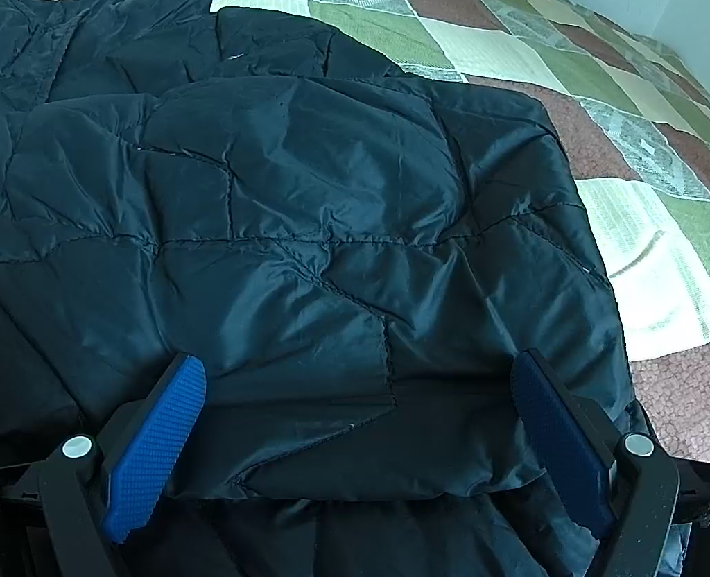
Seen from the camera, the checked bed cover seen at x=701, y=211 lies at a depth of 9in.
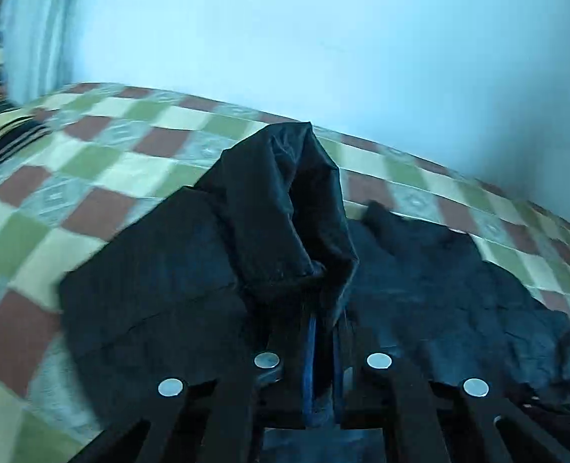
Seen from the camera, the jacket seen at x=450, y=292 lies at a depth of 14in.
